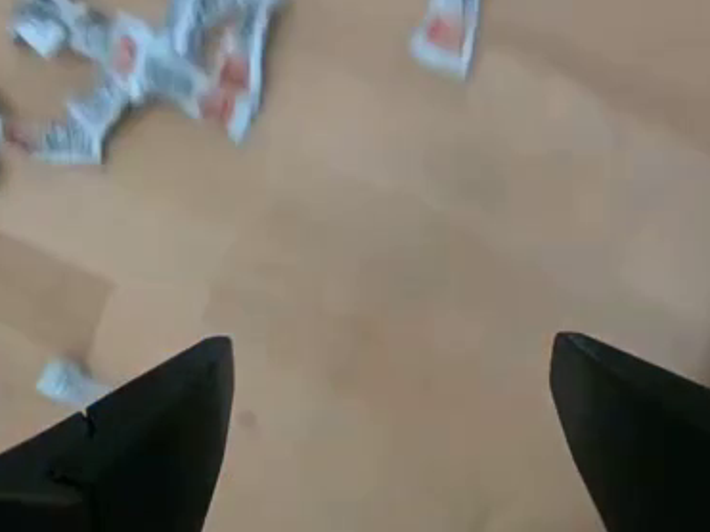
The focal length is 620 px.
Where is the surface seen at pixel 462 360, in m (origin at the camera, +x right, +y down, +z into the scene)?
(0.049, 0.043, 0.289)

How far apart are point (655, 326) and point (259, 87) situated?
0.210 meters

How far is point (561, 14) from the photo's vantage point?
0.274 m

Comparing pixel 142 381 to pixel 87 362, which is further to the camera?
pixel 87 362

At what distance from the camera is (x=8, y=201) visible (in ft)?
1.046

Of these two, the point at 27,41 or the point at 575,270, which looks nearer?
the point at 575,270

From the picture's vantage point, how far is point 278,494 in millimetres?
305

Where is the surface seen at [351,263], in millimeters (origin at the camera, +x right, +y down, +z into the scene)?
(-2, -1, 295)

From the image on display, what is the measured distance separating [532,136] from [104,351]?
23.4 cm

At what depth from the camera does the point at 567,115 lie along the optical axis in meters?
0.277

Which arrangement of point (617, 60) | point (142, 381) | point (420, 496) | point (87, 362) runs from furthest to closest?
1. point (87, 362)
2. point (420, 496)
3. point (617, 60)
4. point (142, 381)

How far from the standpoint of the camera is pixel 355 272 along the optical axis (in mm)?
295

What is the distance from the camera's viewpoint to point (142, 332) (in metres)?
0.312

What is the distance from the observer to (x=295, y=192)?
0.973ft

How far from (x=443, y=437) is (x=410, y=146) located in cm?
13.5

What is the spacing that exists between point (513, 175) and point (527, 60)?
0.168ft

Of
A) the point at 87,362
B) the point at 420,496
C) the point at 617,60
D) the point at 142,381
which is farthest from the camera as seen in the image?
the point at 87,362

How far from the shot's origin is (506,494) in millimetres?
288

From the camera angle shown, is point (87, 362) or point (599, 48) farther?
point (87, 362)

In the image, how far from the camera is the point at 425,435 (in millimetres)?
293

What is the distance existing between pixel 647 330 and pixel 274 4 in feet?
0.739

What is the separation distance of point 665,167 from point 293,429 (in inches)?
8.09

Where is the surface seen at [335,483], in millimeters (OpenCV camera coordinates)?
(-9, 104, 301)
